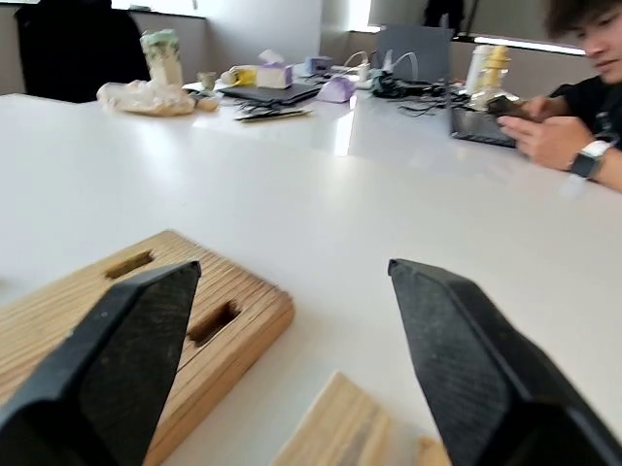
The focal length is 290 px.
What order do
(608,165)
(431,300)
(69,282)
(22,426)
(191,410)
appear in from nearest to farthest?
(22,426) → (431,300) → (191,410) → (69,282) → (608,165)

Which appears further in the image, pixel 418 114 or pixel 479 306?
pixel 418 114

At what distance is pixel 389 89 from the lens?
3.136 ft

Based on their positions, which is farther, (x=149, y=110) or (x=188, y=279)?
(x=149, y=110)

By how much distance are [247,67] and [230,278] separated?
0.918 meters

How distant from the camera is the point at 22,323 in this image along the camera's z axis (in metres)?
0.153

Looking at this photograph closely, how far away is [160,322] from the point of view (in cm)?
7.6

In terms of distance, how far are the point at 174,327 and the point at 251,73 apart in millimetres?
993

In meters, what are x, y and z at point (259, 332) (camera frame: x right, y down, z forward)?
(-0.025, 0.045, 0.160)

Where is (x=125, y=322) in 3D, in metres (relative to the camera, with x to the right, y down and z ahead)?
(-0.037, 0.015, 0.062)

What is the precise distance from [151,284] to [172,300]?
1.2 cm

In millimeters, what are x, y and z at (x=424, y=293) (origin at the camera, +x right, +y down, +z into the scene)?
(32, 12, 79)

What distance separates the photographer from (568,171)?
51.5cm

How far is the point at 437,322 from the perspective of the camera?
2.82 inches

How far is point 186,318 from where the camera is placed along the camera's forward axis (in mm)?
92

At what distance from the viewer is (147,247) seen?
8.50 inches

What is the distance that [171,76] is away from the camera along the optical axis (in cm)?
68.8

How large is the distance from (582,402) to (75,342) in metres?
0.091

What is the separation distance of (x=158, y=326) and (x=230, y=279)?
0.116 metres

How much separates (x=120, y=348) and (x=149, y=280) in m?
0.018

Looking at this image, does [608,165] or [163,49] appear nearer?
[608,165]

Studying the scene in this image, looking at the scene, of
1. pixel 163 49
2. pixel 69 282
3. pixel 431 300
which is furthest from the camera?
pixel 163 49

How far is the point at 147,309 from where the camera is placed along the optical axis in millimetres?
70
